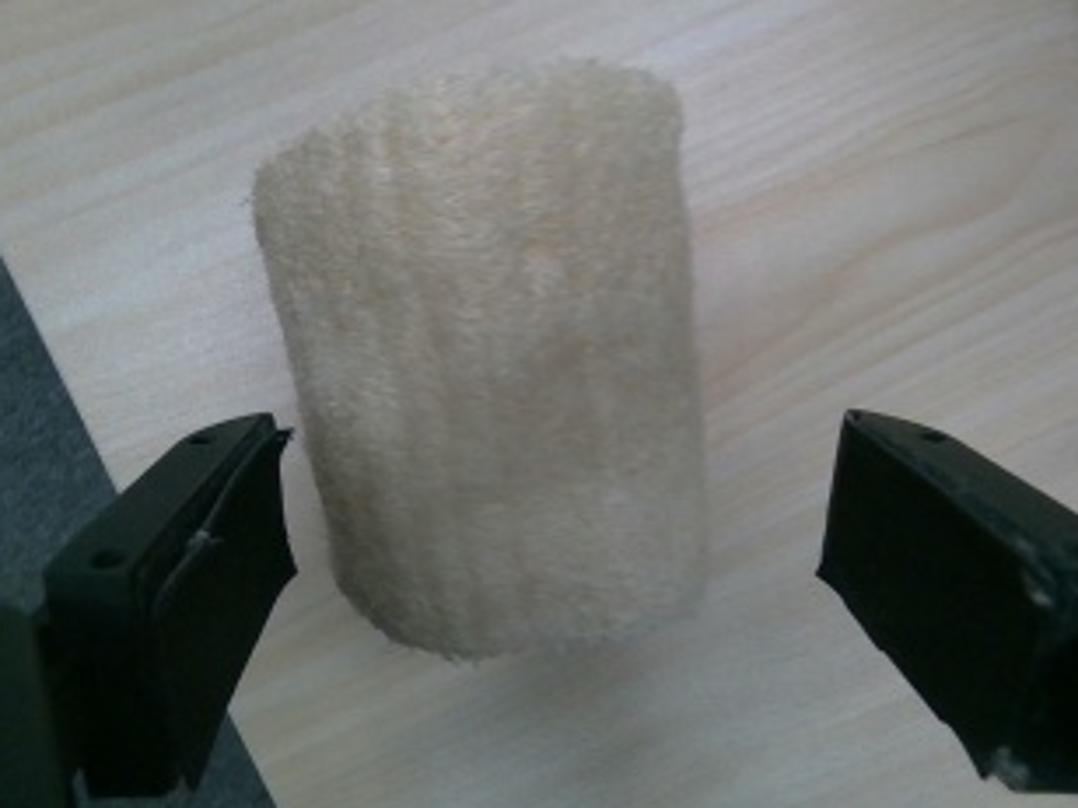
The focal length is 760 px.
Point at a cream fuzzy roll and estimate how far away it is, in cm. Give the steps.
Position in the image: (474, 222)
Edge pixels: (457, 79), (526, 649)
Span in pixels = √((526 − 457)² + (649 − 79)²) = 574 px
True span ≈ 7.5 cm
Depth = focal length × true span ÷ span in pixels = 760 × 7.5 ÷ 574 = 9.9 cm
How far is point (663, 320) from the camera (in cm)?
10.3
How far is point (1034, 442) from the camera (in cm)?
16.4
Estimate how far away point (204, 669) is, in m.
0.076
